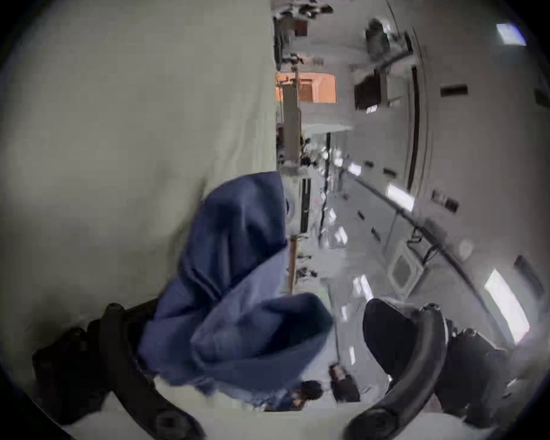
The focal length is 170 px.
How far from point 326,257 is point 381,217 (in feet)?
10.256

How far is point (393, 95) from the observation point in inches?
177.03

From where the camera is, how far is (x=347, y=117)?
200.18 inches

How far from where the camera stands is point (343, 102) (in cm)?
479.9

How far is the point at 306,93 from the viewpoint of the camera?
4923 mm

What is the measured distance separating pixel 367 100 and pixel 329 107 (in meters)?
1.459

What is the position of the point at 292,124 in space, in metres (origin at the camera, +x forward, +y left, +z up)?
(1.299, -0.154, 0.810)

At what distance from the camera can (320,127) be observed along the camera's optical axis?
225.54 inches

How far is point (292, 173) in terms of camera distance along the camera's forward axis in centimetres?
147.6

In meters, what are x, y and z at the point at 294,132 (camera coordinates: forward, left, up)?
(1.311, -0.172, 0.739)

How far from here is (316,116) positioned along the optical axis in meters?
5.203

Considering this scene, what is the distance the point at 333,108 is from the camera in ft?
16.301

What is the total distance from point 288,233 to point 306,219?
0.233m

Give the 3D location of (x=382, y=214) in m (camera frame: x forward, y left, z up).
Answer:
(6.664, -4.833, 0.226)

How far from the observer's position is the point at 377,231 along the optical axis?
7074mm
